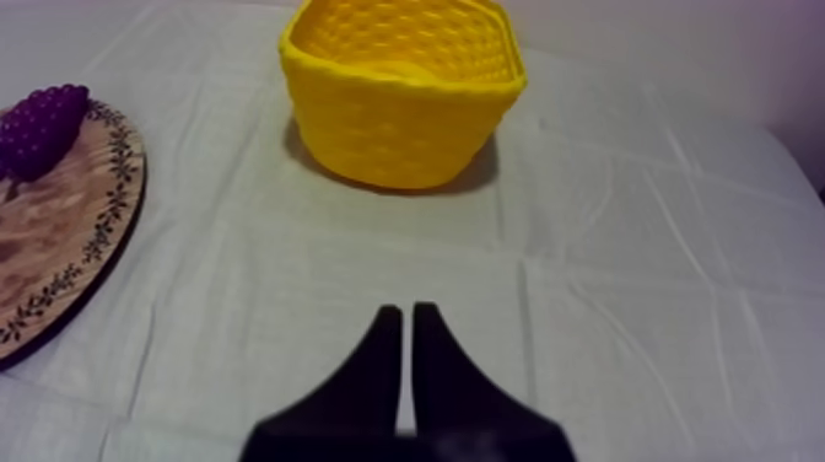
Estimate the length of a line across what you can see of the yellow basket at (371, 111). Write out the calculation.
Real size: about 15.8 cm
Edge pixels: (291, 94), (518, 94)
Size in pixels = 518 - 291 = 227 px
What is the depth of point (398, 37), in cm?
47.3
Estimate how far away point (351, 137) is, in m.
0.327
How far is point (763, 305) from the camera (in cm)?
37.6
